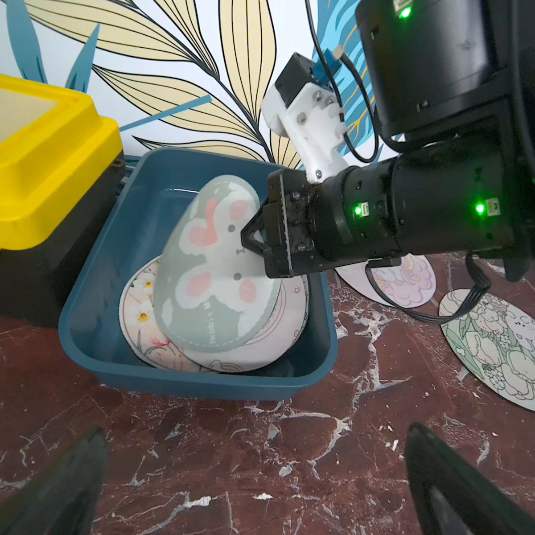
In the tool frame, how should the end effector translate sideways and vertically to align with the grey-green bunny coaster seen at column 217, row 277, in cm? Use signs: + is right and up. (-3.8, -5.8)
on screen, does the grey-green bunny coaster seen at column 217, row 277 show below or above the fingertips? above
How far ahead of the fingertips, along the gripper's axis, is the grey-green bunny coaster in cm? 20.1
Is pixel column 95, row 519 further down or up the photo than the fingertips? down
